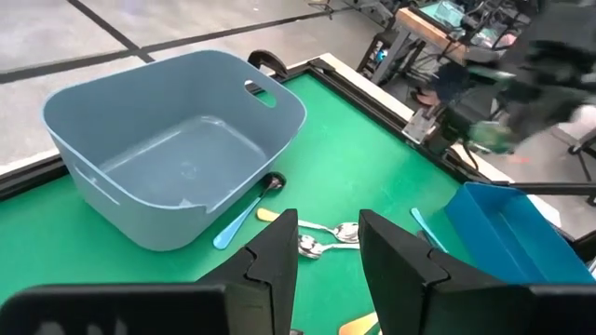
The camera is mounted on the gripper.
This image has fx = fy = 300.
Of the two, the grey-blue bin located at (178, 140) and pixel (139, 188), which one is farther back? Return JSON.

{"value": "grey-blue bin located at (178, 140)"}

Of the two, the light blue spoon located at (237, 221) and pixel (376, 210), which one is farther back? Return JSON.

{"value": "pixel (376, 210)"}

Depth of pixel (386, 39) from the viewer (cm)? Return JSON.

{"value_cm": 244.7}

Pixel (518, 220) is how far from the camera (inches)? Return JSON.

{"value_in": 24.2}

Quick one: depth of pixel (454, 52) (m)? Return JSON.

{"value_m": 1.676}

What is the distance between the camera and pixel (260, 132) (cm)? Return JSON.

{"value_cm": 48.6}

